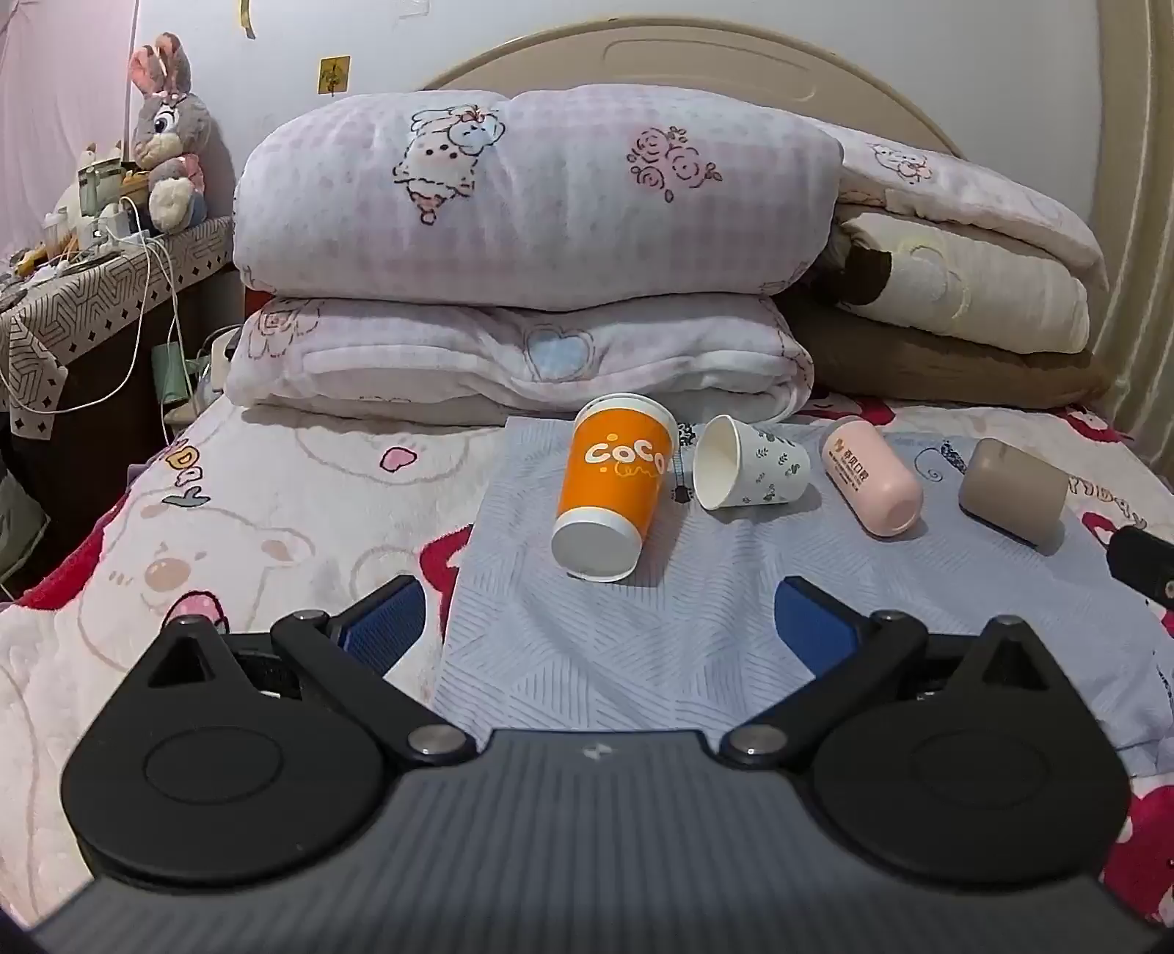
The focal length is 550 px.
Up or down: where is the blue-grey cloth seen at (661, 632) in the image relative to the orange COCO cup seen at (613, 485)? Down
On the image's horizontal axis, does the blue-grey cloth seen at (661, 632) fall left or right of the taupe cup seen at (1013, 490)? Left
Versus the white leaf-print paper cup seen at (753, 464), is the taupe cup seen at (1013, 490) further right or further left in the image? Right
In the wrist camera image, does the pink cup seen at (874, 478) need to be moved right or left to be at the blue-grey cloth seen at (661, 632)? Left
which way does the orange COCO cup seen at (613, 485) need to move to get to the pink cup seen at (874, 478)? left or right? Right
Picture-wise, does getting the pink cup seen at (874, 478) to the blue-grey cloth seen at (661, 632) require moving it down or up? Down
The white leaf-print paper cup seen at (753, 464) remains still. In the picture, must the blue-grey cloth seen at (661, 632) travel down or up to get to it? Up
Is the 3cm finger gap too small to fit the white leaf-print paper cup seen at (753, 464)? (Y/N) Y
